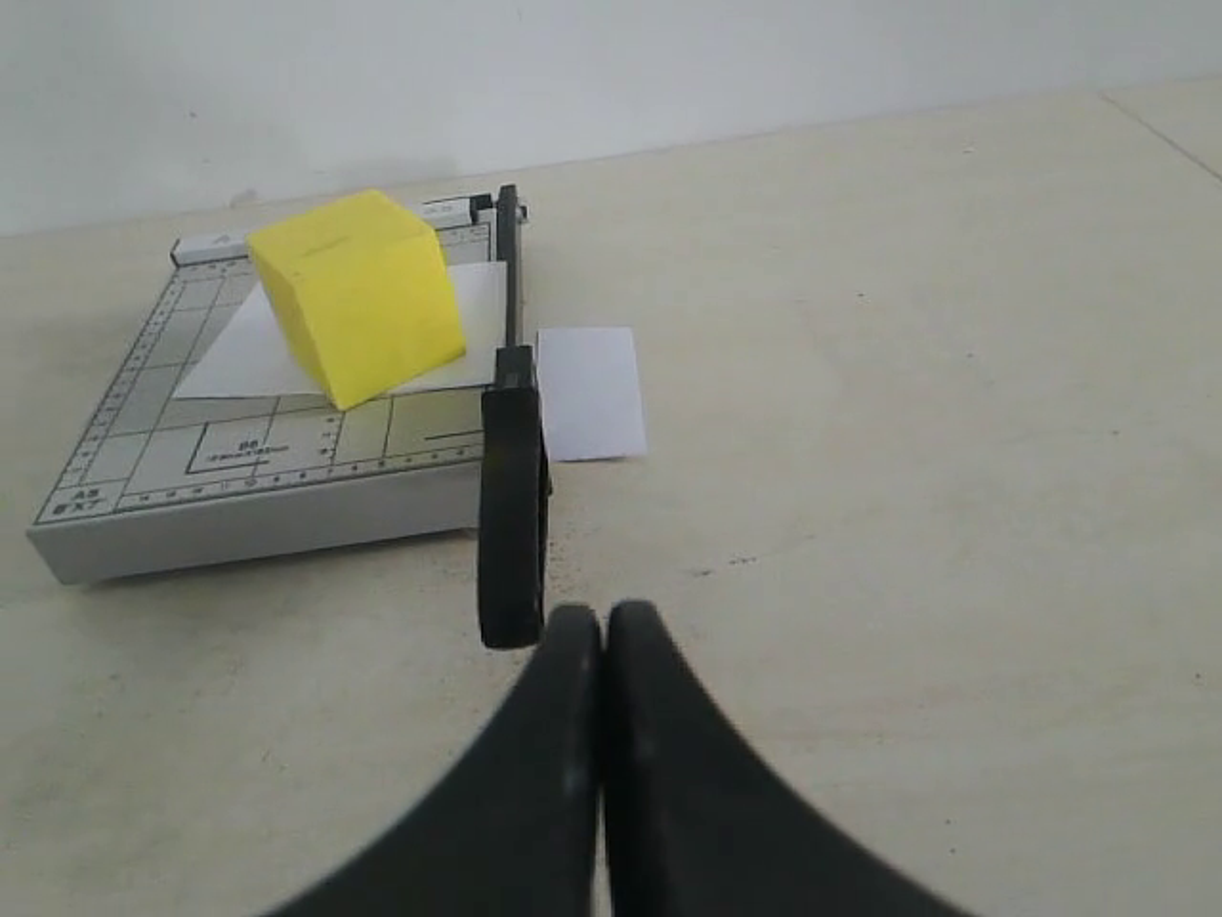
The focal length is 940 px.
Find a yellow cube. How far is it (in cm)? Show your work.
Pixel: (354, 277)
Edges: (327, 205), (401, 383)
Span in pixels = sqrt((401 - 327)^2 + (383 - 205)^2) = 193 px
Real span ≈ 8.2 cm
Depth = focal length * real span / span in pixels = 940 * 8.2 / 193 = 39.9 cm
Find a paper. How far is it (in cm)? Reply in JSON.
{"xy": [587, 363], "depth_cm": 46.2}
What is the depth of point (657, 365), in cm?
45.5
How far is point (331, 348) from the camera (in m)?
0.374
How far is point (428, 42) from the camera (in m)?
0.601
